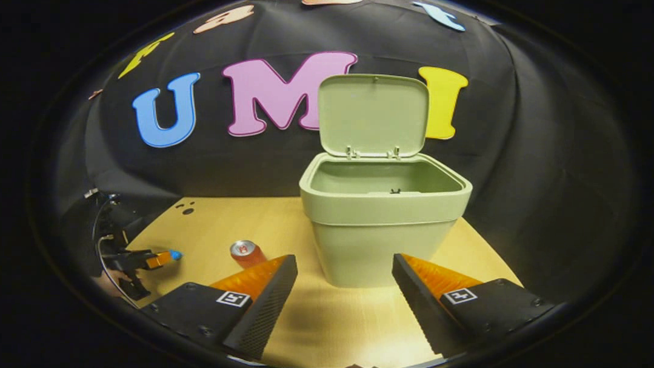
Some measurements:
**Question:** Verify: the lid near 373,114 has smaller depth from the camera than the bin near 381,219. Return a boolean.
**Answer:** False

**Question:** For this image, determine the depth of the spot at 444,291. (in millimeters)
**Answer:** 74 mm.

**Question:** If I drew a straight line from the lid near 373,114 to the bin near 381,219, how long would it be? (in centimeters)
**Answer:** 22.9 cm.

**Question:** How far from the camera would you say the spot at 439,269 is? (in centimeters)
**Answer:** 10.1 cm.

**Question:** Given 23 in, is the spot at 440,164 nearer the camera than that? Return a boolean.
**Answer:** True

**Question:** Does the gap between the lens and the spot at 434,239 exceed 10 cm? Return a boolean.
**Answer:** True

